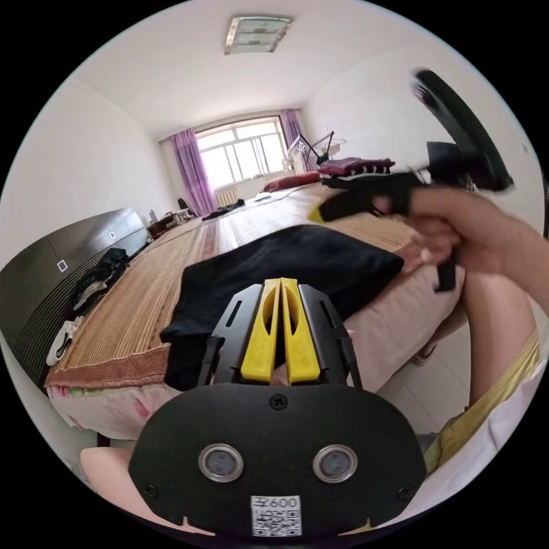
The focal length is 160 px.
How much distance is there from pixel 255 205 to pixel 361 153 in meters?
3.389

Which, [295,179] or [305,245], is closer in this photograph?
[305,245]

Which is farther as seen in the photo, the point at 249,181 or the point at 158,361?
the point at 249,181

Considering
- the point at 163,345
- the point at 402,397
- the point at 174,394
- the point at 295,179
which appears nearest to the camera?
the point at 174,394

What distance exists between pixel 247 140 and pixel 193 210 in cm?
292.7

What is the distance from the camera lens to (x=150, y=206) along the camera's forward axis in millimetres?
2744

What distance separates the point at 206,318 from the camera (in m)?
0.287

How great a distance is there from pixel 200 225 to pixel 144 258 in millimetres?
619

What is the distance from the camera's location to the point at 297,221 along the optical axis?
0.729m

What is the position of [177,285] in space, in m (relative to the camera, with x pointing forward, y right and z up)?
(0.510, -0.358, -0.014)

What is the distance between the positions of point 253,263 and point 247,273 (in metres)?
0.035

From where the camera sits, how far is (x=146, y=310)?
1.380 feet

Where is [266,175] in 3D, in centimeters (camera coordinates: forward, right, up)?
(474.4, -38.1, 351.0)

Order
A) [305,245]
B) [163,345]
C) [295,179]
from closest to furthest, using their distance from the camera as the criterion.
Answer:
[163,345] < [305,245] < [295,179]

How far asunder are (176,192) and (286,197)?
4.766 meters

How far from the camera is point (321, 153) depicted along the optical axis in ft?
10.403

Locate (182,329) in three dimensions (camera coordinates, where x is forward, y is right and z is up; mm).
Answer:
(262, -178, -89)

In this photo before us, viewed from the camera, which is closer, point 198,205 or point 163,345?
point 163,345

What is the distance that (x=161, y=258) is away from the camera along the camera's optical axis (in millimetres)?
896

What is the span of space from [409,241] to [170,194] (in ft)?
18.543

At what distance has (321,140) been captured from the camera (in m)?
3.272

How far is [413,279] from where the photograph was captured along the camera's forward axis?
0.283 metres

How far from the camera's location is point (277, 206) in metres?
1.181
